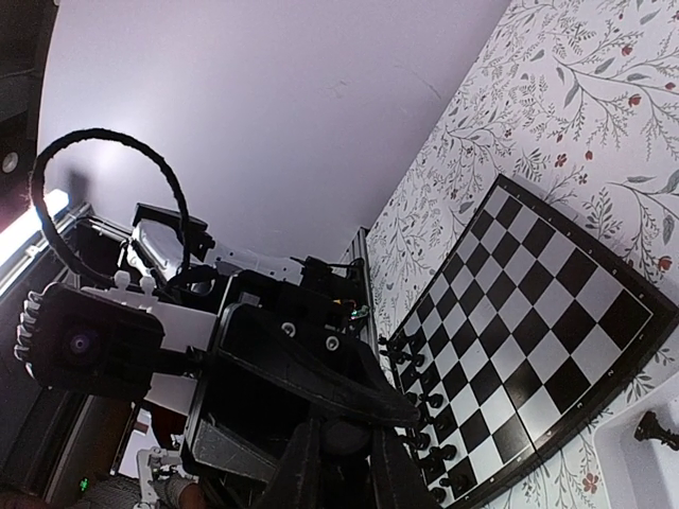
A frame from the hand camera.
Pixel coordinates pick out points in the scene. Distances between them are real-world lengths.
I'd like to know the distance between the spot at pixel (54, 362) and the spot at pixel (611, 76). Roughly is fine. approx. 47 centimeters
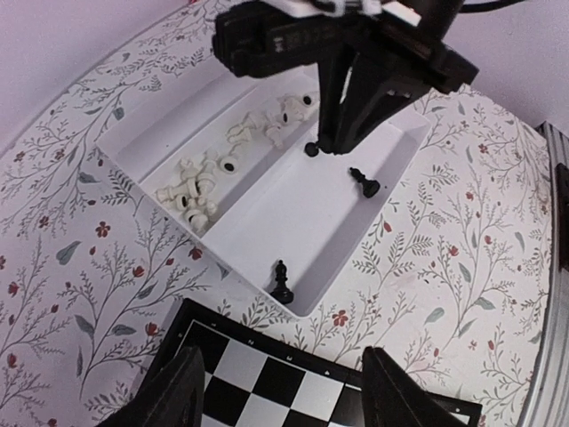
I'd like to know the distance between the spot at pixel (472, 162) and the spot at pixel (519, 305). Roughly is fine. approx. 19 centimeters
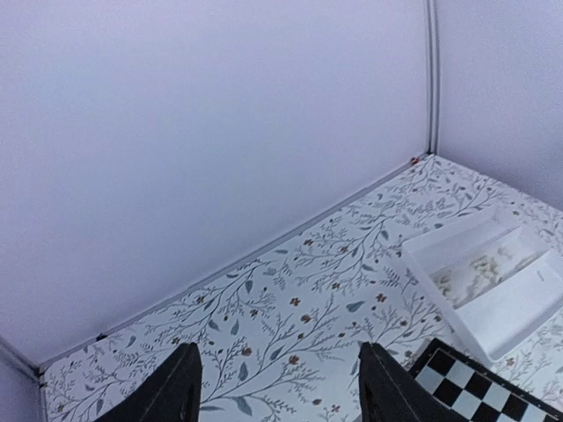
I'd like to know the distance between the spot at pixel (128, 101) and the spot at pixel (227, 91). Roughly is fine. approx. 16 centimeters
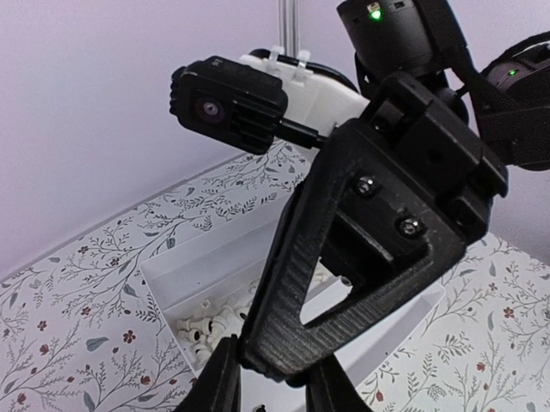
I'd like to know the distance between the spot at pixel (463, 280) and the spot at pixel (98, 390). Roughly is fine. approx. 47 centimeters
